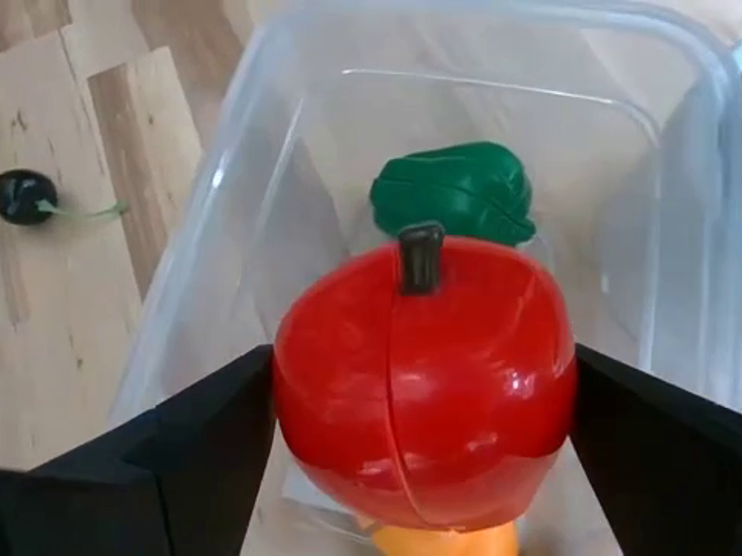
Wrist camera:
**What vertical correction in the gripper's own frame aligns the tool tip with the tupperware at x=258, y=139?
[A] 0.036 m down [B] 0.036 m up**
B

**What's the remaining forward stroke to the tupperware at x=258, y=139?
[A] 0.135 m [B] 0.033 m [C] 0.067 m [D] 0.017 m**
A

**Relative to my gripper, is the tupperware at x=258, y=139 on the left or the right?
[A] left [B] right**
A

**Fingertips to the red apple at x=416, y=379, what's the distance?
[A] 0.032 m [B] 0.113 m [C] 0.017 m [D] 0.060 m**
A

